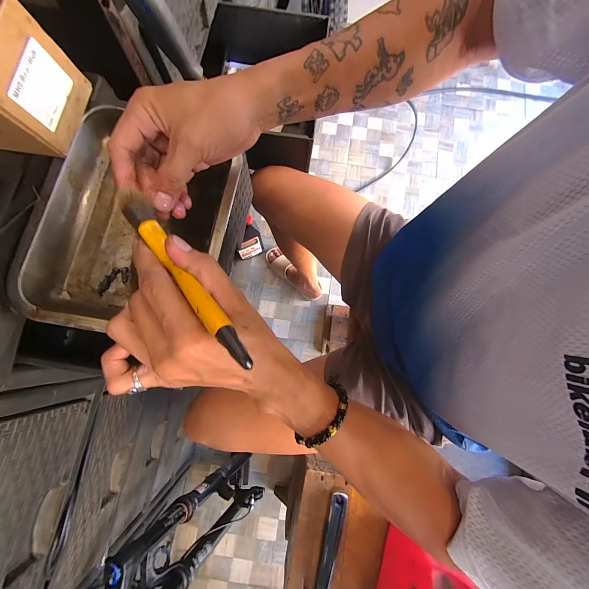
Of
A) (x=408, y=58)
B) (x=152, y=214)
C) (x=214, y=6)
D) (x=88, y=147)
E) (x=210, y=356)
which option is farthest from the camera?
(x=214, y=6)

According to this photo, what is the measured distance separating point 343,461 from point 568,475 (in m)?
0.156

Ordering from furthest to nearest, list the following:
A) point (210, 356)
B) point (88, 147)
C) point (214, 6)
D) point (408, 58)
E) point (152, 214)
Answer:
point (214, 6), point (88, 147), point (408, 58), point (152, 214), point (210, 356)

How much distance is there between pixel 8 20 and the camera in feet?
0.665

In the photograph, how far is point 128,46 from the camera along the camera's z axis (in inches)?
13.27

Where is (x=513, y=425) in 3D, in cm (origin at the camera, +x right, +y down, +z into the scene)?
(18.5, 11.1, 21.7)

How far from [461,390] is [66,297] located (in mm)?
445

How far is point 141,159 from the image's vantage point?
24.1 centimetres

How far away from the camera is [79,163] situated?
288 mm

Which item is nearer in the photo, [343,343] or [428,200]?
[343,343]

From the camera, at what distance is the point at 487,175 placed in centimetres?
26.8

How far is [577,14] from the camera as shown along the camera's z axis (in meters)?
0.188

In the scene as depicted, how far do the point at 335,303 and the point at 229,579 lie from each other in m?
1.018

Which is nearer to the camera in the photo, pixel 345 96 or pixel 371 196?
pixel 345 96

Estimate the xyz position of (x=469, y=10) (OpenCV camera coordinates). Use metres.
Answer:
(0.166, -0.270, 0.244)

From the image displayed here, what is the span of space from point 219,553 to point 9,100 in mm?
1233

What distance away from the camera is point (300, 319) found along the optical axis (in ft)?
3.342

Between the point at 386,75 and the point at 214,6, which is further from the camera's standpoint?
the point at 214,6

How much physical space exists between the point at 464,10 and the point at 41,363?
540 mm

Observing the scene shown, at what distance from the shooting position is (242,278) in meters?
1.050

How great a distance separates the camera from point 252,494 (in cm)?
82.0

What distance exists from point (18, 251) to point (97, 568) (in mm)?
581

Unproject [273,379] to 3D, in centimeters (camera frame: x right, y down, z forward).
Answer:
(-1.8, 7.2, 21.7)
